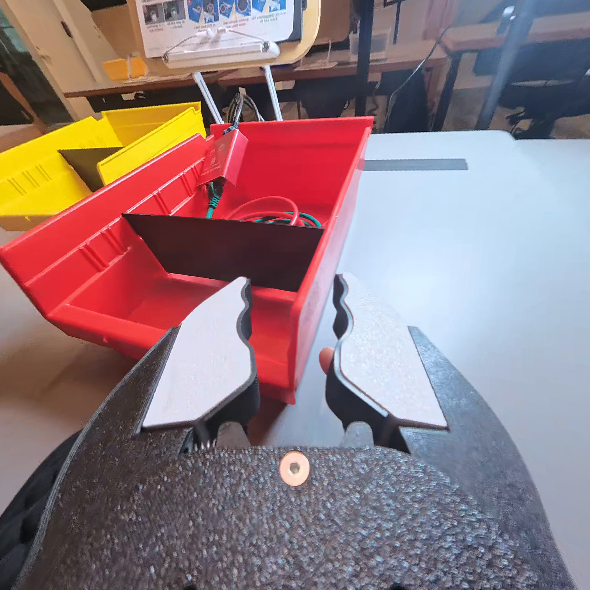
Checking the yellow bin at (x=41, y=178) against the black divider at (x=230, y=249), the farther from the camera turns out to be the yellow bin.
From the camera's viewpoint, the farther of the poster stand at (x=222, y=32) and the small red switch at (x=223, y=158) is the poster stand.
The point at (x=289, y=355) and the point at (x=456, y=383) differ in depth, and the closer of them is the point at (x=456, y=383).
Seen from the camera, the point at (x=236, y=9) lies at a depth of 385 millimeters.
Seen from the camera, of the point at (x=173, y=501) and the point at (x=16, y=116) the further one is the point at (x=16, y=116).
